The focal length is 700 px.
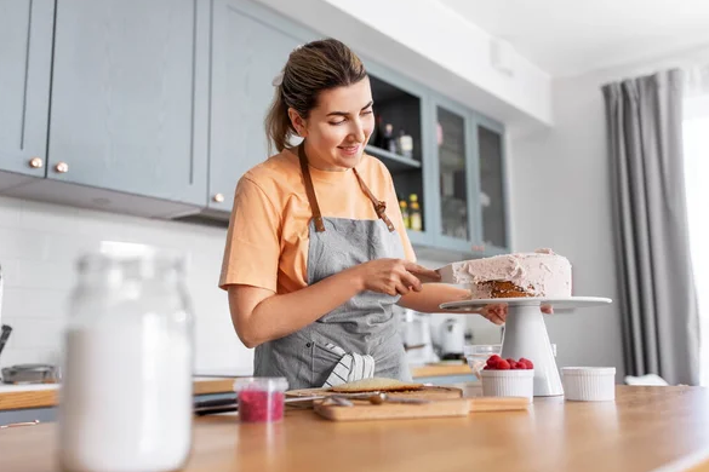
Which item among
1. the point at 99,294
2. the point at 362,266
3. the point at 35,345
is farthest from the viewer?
the point at 35,345

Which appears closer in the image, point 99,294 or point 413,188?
point 99,294

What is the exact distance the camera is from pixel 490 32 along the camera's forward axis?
3.77 m

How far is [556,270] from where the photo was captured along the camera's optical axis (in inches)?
55.6

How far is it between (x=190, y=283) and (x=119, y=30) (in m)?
1.02

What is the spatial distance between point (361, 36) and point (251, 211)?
6.17 feet

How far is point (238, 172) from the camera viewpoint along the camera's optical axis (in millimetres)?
2582

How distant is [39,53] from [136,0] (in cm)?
41

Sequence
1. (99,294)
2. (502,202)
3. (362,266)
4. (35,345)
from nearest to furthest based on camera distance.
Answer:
1. (99,294)
2. (362,266)
3. (35,345)
4. (502,202)

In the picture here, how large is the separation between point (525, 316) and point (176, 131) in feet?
4.90

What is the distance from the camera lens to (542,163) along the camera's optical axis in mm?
4440

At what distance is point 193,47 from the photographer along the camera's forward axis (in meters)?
2.49

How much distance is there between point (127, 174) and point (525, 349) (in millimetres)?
1434

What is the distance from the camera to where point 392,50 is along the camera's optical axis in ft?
10.6

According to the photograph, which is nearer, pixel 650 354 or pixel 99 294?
pixel 99 294

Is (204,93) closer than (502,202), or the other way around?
(204,93)

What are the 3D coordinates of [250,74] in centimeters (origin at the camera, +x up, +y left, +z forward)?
(62, 40, 269)

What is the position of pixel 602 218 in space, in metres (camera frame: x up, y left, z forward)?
(0.10, -1.48, 4.15)

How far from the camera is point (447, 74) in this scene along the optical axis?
3.52 metres

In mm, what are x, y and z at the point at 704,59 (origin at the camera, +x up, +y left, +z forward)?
(973, -1932, 3848)

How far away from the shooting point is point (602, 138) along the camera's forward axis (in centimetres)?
419

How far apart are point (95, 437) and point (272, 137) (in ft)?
4.33

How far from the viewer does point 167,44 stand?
7.89 ft
